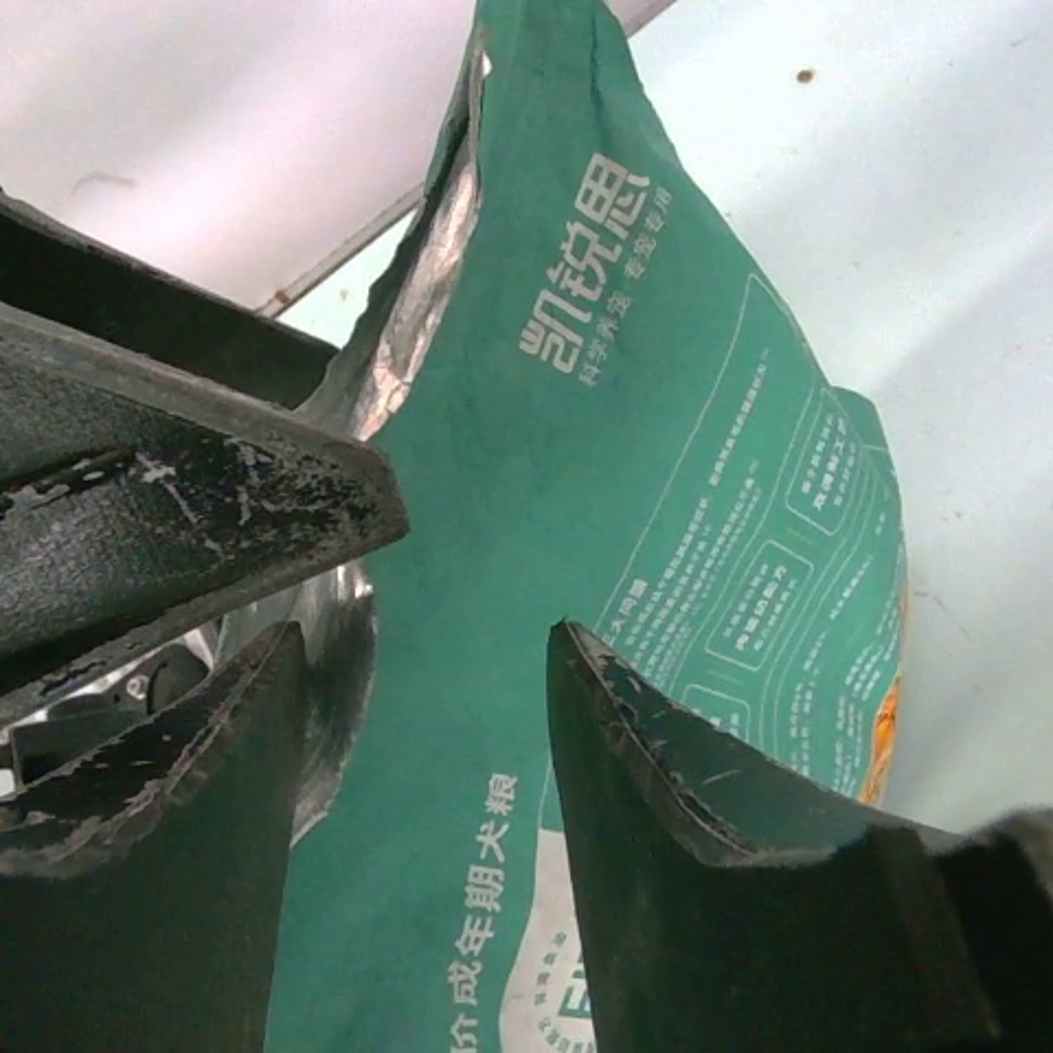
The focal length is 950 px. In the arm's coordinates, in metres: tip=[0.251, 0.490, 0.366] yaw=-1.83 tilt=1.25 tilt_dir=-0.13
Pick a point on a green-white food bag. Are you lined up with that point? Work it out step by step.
Green-white food bag: at (643, 470)
Spot straight below the gripper: (464, 661)
Error right in the picture: about 0.031 m
Error up in the picture: about 0.037 m
Picture right, in the arm's axes = (cos(yaw), sin(yaw)) = (cos(-1.83), sin(-1.83)) = (-0.256, -0.967)
Picture up, in the arm's axes = (-sin(yaw), cos(yaw)) = (0.967, -0.256)
Move = error right * picture right + error up * picture up = 0.031 * (-0.256, -0.967) + 0.037 * (0.967, -0.256) = (0.028, -0.039) m
Target = tip + move = (0.251, 0.490) + (0.028, -0.039) = (0.279, 0.451) m
Distance to move = sqrt(0.028^2 + (-0.039)^2) = 0.048 m
Lined up (within 0.02 m)? 0.048 >= 0.02, so no
